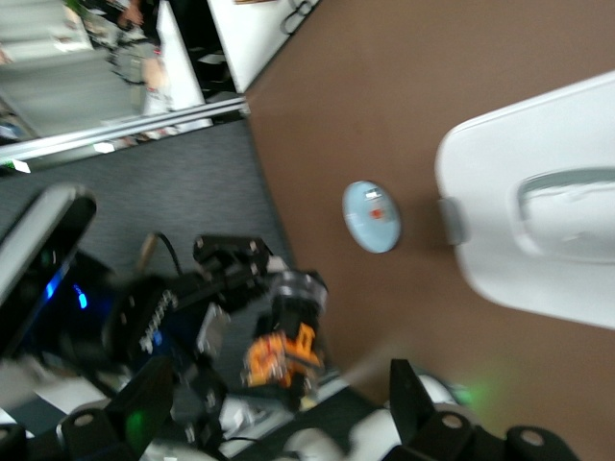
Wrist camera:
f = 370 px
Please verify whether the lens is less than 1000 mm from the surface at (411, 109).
yep
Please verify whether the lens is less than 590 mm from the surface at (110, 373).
yep
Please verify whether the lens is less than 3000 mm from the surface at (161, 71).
yep
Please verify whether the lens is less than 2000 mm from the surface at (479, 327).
yep
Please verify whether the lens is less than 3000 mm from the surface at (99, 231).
yep
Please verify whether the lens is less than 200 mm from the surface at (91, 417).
yep
